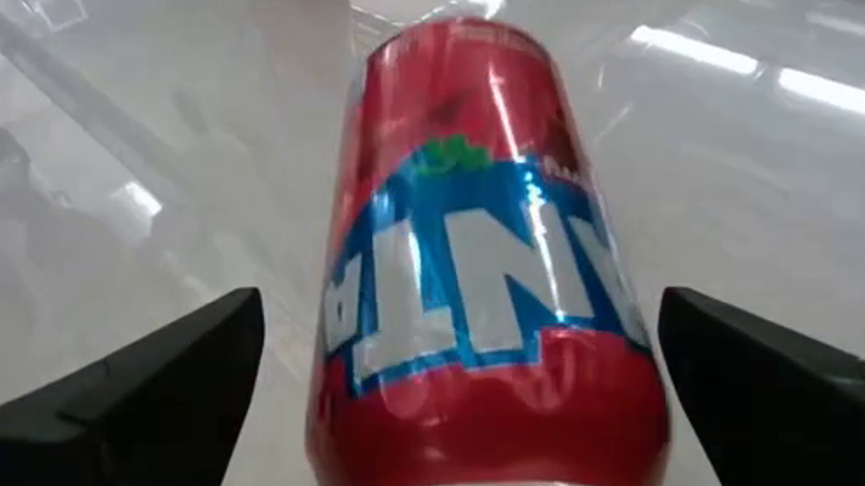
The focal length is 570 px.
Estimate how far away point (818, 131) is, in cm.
20.2
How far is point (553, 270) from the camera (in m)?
0.09
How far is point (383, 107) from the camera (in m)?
0.12
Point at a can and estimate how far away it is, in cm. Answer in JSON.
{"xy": [490, 429], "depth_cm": 7.2}
